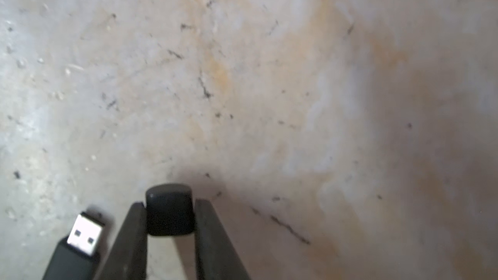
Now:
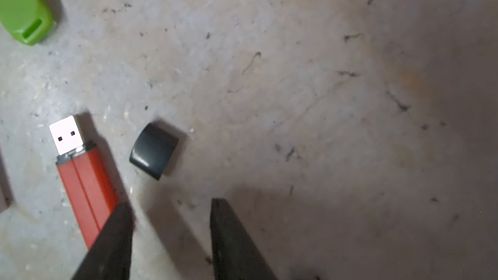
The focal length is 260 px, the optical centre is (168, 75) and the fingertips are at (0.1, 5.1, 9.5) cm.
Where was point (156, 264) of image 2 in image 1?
out of view
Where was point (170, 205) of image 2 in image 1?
[1, 117]
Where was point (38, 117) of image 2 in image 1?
out of view
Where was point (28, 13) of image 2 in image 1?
out of view
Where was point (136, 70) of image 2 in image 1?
out of view
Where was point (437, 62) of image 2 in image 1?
[242, 67]
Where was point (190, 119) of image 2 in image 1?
[43, 51]
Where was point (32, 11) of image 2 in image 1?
out of view
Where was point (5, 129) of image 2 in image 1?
out of view
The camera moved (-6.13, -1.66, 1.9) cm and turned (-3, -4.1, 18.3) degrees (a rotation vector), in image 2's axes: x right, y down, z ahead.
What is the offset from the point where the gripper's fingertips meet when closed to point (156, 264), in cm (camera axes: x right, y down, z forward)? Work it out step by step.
In image 1: out of view, so can't triangulate
Depth: about 10.9 cm
Right of the camera: about -0.5 cm
Down from the camera: about 7.4 cm
From the fingertips = (right, down, depth) - fingertips = (-0.5, 7.4, 10.9) - (0.1, 5.1, 9.5) = (-0.6, 2.3, 1.4) cm
Between the fingers? no
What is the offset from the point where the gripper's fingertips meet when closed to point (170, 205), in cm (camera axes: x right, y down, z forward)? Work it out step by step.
In image 1: (1, 117)
Lens distortion: small
Corrected for the turn = (1, 117) rotated by (3, 4.1, -18.3) degrees = (46, 147)
Disparity in x = 46 - 170 = -124 px
Pixels from centre = 46 - 168 = -122 px
Depth = (focal length * move right - pixels from centre * move ahead) / disparity = (260 * (-6.13) - (-122) * 1.9) / (-124) = (-1593.8 - (-231.8)) / (-124) = -1362 / (-124) = 11.0 cm
Right of the camera: about 0.1 cm
Down from the camera: about 5.1 cm
From the fingertips = (right, down, depth) - fingertips = (0.1, 5.1, 11.0) - (0.1, 5.1, 9.5) = (0.0, 0.0, 1.5) cm
Between the fingers? maybe
